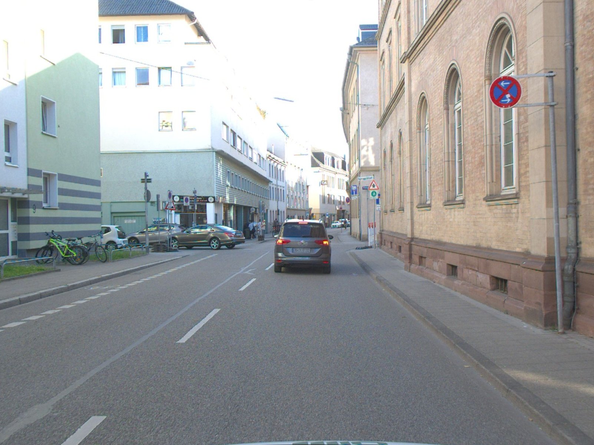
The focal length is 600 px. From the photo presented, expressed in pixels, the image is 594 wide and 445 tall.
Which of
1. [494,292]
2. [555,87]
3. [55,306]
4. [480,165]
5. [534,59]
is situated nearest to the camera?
[555,87]

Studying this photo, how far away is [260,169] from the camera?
235 feet

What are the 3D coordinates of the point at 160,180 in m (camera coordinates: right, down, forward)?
(-9.67, -2.81, 42.59)

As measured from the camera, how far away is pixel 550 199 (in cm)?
793

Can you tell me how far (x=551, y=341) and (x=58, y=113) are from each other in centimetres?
2206

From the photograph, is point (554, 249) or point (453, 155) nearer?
point (554, 249)

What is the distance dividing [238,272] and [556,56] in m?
12.2

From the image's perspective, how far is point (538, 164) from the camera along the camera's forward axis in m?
8.53

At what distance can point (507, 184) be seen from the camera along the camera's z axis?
10477mm

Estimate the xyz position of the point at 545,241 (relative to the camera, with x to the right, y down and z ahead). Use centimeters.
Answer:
(341, 25, 816)

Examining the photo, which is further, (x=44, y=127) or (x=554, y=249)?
(x=44, y=127)

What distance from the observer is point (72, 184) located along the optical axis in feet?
83.7

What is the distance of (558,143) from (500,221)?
2556 millimetres

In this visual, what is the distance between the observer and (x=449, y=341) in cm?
793

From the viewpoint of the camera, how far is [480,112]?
1106 centimetres

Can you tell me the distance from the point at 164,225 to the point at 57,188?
15.1 meters

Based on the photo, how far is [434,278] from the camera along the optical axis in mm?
14312

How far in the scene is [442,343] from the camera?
772cm

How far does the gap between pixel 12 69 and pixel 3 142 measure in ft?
8.53

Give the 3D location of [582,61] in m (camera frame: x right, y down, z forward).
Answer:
(3.76, -2.03, 7.82)

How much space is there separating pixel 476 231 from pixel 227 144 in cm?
3859

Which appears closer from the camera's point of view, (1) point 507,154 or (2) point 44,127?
(1) point 507,154

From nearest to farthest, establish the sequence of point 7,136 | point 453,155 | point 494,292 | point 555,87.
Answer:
point 555,87 → point 494,292 → point 453,155 → point 7,136
